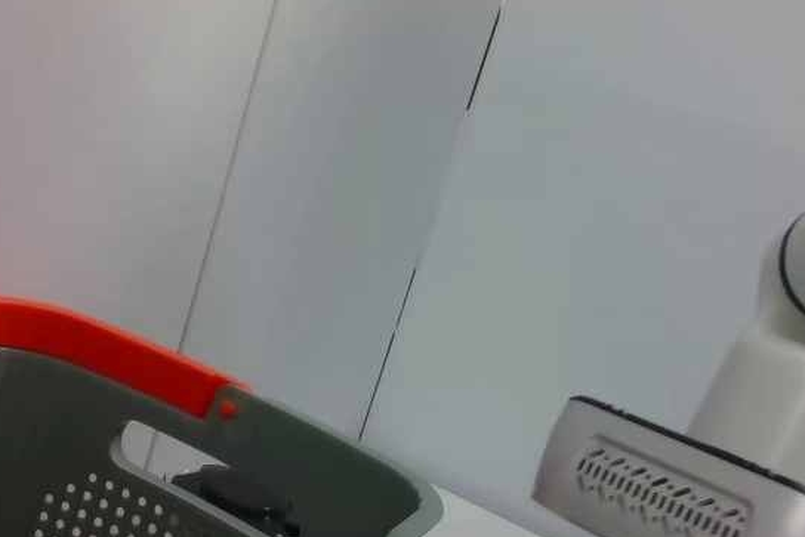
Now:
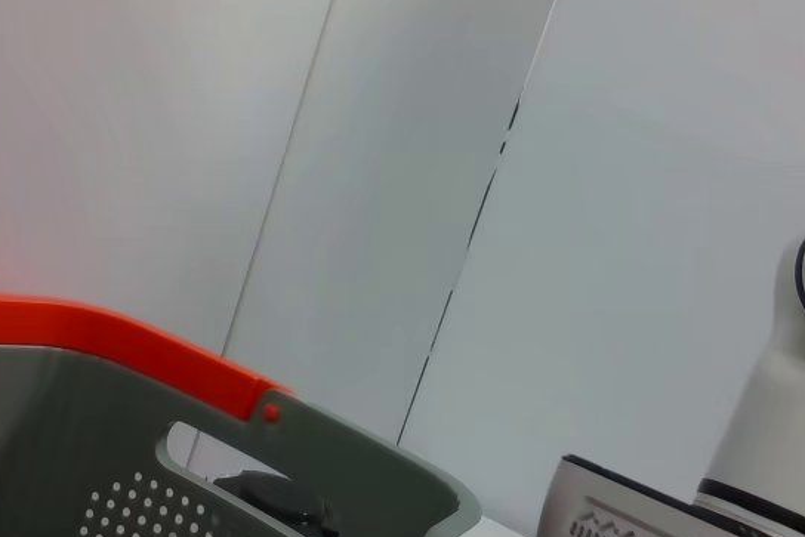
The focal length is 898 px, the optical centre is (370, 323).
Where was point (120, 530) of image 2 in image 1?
[76, 532]
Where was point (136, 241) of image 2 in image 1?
[85, 233]
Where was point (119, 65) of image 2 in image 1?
[59, 51]
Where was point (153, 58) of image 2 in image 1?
[95, 42]
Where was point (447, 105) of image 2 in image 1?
[406, 83]
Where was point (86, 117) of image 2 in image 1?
[26, 106]
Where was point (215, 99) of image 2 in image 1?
[163, 84]
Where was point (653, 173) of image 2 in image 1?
[613, 149]
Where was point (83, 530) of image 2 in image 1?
[38, 533]
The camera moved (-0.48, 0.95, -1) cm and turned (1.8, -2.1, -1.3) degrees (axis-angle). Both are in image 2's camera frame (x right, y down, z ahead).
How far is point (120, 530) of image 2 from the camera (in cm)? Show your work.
In image 1: (76, 532)
Lens distortion: small
Without the rotation = (76, 532) rotated by (-1.8, 2.1, 1.3) degrees = (105, 553)
Disparity in y = 553 − 530 = 23 px
Pixels from centre = 553 − 323 = 230 px
Depth = (focal length × move down − pixels from centre × move ahead) / disparity = (898 × 0.95 − 230 × (-1)) / 23 = (853.1 − (-230)) / 23 = 1083.1 / 23 = 47.1 cm
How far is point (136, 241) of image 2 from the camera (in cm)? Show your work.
In image 1: (85, 233)
Lens distortion: small
Without the rotation = (85, 233) rotated by (-1.8, 2.1, 1.3) degrees = (123, 256)
Disparity in y = 256 − 241 = 15 px
Pixels from centre = 256 − 323 = -67 px
Depth = (focal length × move down − pixels from centre × move ahead) / disparity = (898 × 0.95 − (-67) × (-1)) / 15 = (853.1 − 67) / 15 = 786.1 / 15 = 52.4 cm
